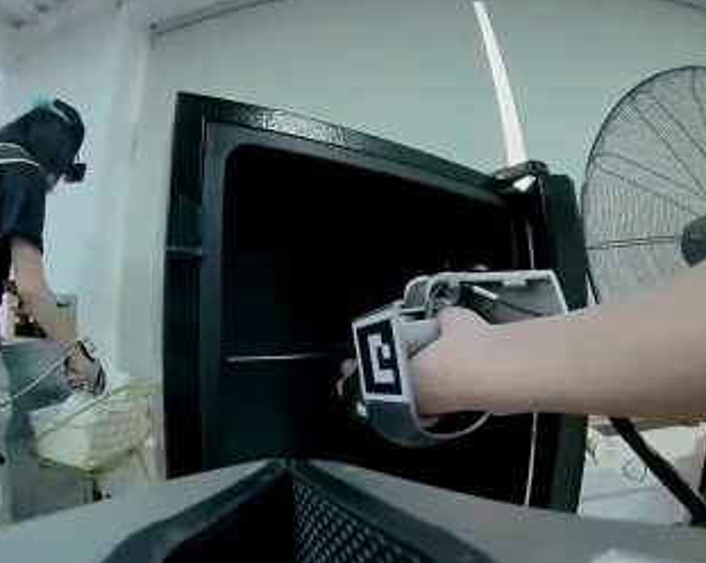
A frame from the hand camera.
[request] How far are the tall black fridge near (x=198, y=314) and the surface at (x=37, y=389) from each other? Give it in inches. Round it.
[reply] Approx. 49 inches
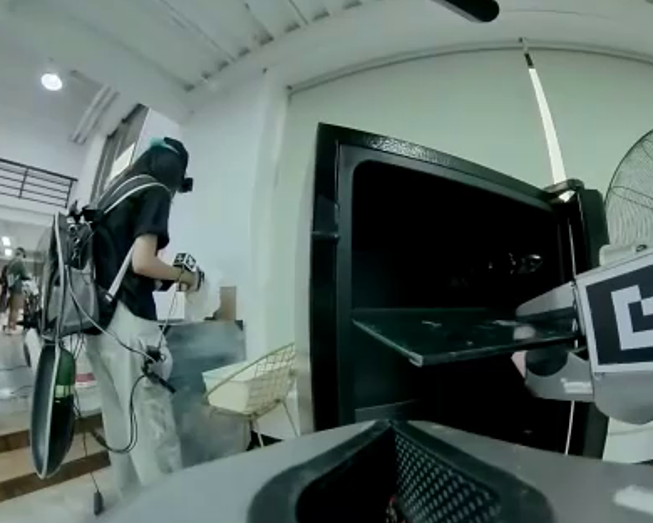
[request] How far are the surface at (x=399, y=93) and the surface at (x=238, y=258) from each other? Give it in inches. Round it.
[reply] Approx. 57 inches
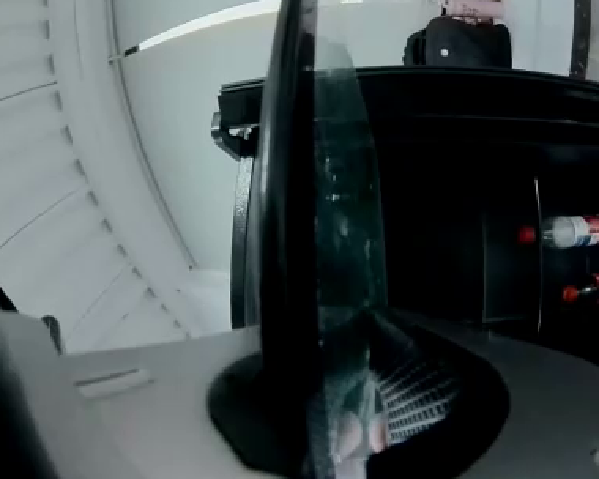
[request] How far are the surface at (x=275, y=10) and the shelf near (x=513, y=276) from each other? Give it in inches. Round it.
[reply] Approx. 53 inches
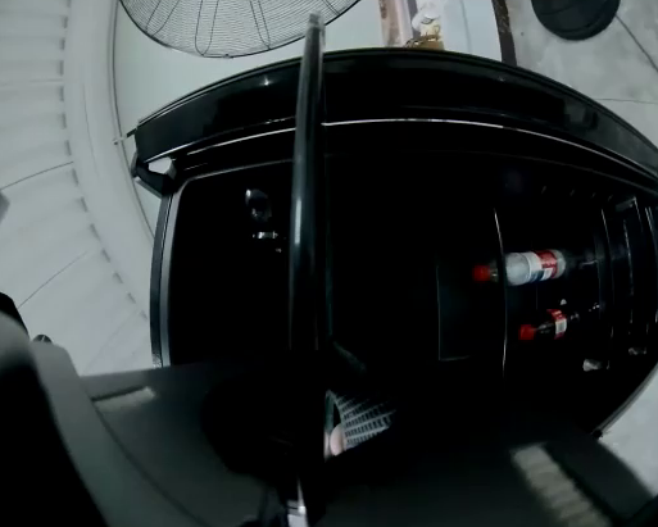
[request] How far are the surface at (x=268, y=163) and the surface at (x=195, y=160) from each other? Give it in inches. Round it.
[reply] Approx. 3 inches
